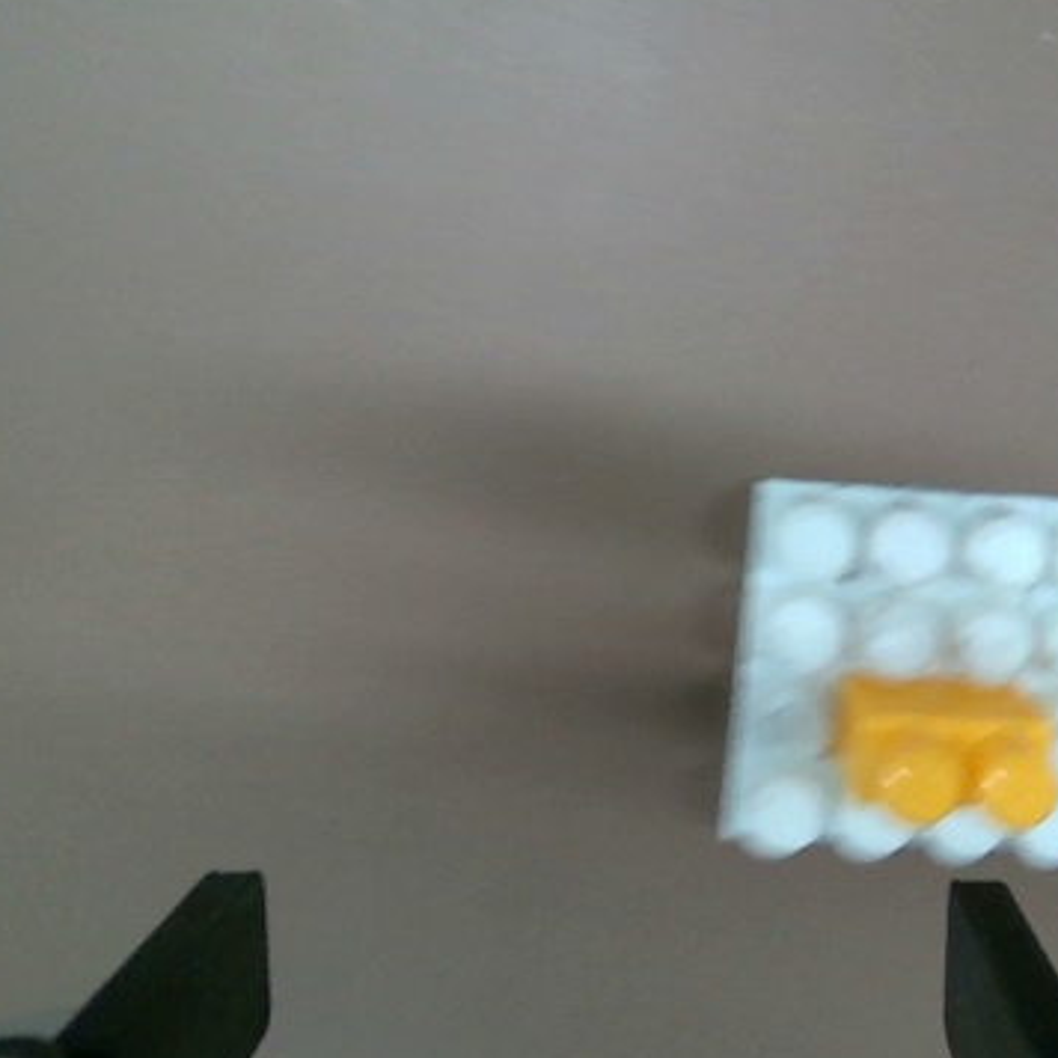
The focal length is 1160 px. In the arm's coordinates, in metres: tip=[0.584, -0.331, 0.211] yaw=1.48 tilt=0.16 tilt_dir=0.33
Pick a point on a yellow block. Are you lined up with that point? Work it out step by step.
Yellow block: pixel (928, 750)
Going straight down, the gripper lands at: (606, 496)
Gap right in the picture ≈ 0.098 m
Gap up in the picture ≈ -0.072 m
Picture right, in the arm's axes = (cos(yaw), sin(yaw)) = (cos(1.48), sin(1.48)) = (0.091, 0.996)
Picture up, in the arm's axes = (-sin(yaw), cos(yaw)) = (-0.996, 0.091)
Move = gap right × picture right + gap up × picture up = 0.098 × (0.091, 0.996) + (-0.072) × (-0.996, 0.091) = (0.081, 0.091) m
Goal = tip + move = (0.584, -0.331) + (0.081, 0.091) = (0.665, -0.240) m
Distance to move = √(0.081² + 0.091²) = 0.122 m
Lined up (within 0.02 m)? 0.122 ≥ 0.02, so no
